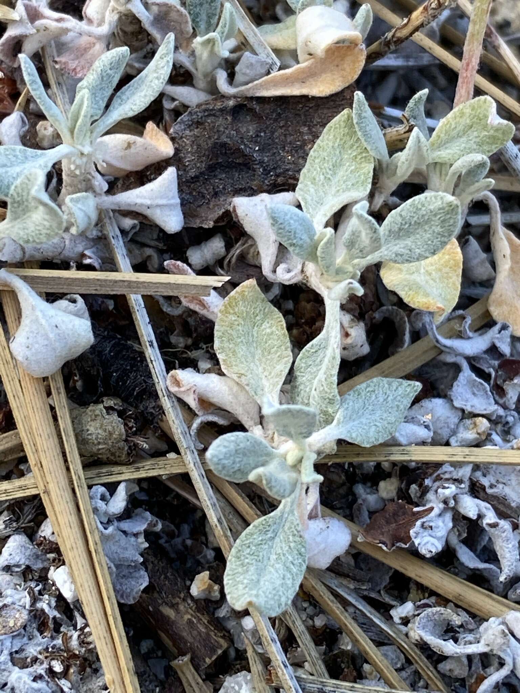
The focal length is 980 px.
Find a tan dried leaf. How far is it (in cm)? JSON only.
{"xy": [306, 75], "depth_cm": 13.1}
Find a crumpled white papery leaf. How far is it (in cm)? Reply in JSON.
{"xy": [123, 540], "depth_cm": 12.3}
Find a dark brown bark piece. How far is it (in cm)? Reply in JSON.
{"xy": [245, 148], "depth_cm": 13.2}
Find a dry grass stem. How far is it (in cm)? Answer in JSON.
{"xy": [418, 351], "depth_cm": 13.5}
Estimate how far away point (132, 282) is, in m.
0.125
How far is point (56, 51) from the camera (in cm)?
13.6
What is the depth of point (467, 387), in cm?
13.3
